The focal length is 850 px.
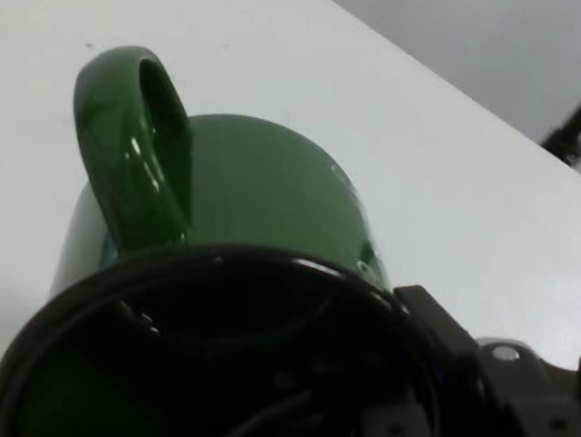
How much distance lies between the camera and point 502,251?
17.87 inches

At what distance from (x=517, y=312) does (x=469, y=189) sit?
0.282 feet

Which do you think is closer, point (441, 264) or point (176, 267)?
point (176, 267)

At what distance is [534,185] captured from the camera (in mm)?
512

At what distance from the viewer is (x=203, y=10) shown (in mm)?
514

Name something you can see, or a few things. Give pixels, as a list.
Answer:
- green mug [227, 217]

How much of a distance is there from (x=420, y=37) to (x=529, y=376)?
31.48 inches

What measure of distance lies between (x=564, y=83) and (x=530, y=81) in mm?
34

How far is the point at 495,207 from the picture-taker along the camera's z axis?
47.9 cm

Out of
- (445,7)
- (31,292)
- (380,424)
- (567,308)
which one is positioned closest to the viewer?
(380,424)

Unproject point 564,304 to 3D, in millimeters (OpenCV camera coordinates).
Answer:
(139, 44, 442)

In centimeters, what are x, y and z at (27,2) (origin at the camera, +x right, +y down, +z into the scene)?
(-13.8, -11.3, 44.9)

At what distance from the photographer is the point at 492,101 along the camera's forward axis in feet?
3.097

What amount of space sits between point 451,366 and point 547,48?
0.799 metres

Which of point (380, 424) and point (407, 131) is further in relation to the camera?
point (407, 131)

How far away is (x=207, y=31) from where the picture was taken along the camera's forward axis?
50.0 centimetres

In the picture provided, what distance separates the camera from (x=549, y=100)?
93.0 centimetres

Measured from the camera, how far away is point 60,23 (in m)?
0.449
